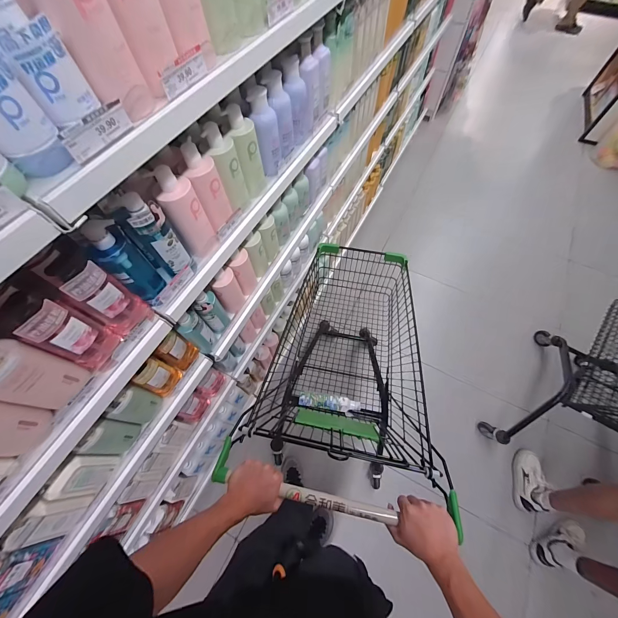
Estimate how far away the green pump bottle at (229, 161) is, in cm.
67.5
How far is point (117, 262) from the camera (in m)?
0.53
